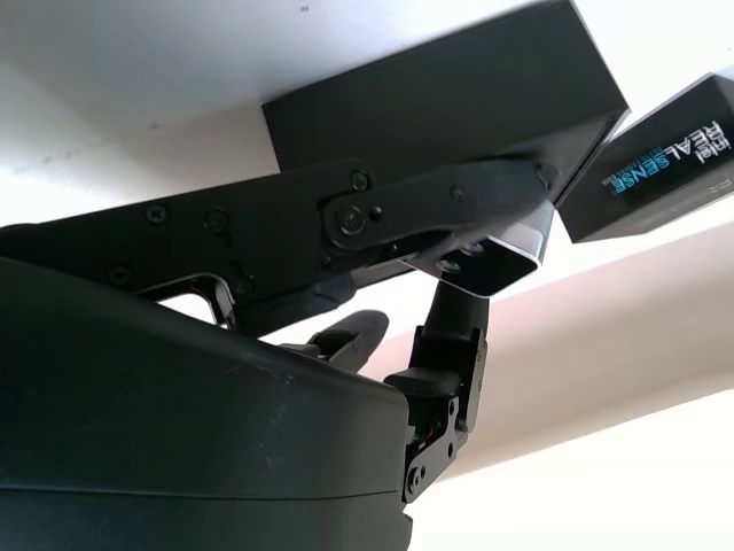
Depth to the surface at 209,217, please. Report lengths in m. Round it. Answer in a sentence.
The surface at 209,217 lies at roughly 0.08 meters from the camera.
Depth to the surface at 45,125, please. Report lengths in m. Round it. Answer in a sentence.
The surface at 45,125 lies at roughly 0.11 meters from the camera.
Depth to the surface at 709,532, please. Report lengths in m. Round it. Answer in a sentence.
The surface at 709,532 lies at roughly 0.89 meters from the camera.
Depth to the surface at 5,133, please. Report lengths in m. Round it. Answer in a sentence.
The surface at 5,133 lies at roughly 0.10 meters from the camera.
